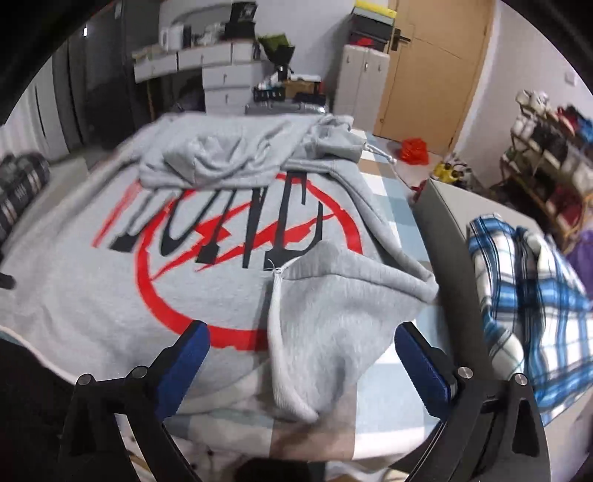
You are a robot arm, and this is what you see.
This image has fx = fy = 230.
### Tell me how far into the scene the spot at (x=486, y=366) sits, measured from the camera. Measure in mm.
It's about 133 mm away.

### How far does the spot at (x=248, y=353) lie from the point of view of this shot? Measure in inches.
Approximately 6.5 in.

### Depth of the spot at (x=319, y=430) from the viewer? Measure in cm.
12.6 cm, roughly.

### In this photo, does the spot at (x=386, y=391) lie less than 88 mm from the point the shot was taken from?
no

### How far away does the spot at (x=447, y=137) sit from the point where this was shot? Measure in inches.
Roughly 59.2 in from the viewpoint.

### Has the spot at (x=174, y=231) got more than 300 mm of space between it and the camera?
no

